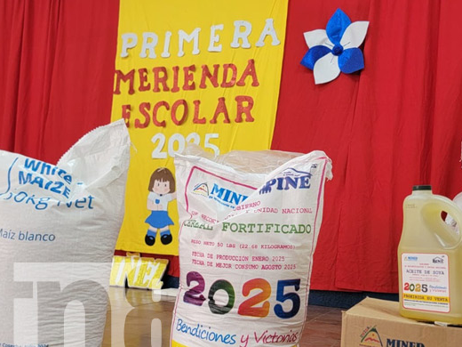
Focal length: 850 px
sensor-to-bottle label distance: 5 ft
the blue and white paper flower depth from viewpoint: 13 ft
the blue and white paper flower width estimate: 1 ft
